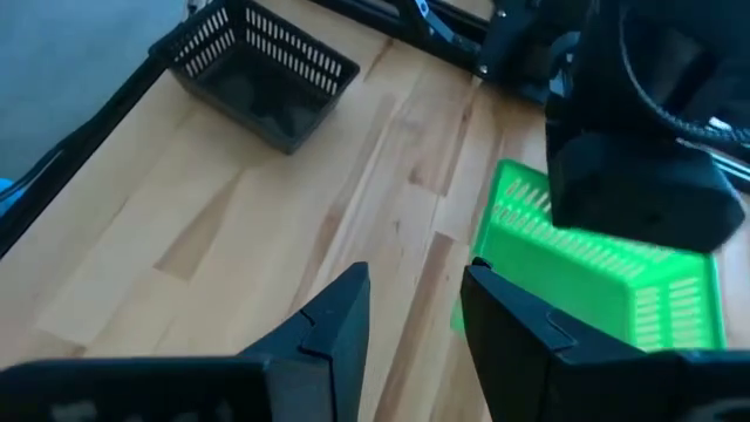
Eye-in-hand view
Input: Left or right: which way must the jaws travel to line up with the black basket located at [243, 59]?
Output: left
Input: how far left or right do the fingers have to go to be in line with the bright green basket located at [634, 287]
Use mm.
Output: right 232 millimetres
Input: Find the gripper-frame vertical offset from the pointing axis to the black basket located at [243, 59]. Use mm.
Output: up 67 millimetres
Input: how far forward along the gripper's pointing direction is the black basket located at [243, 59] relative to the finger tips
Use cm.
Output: ~33.8 centimetres
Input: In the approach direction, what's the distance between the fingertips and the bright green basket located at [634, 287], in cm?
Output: ~22.0 centimetres
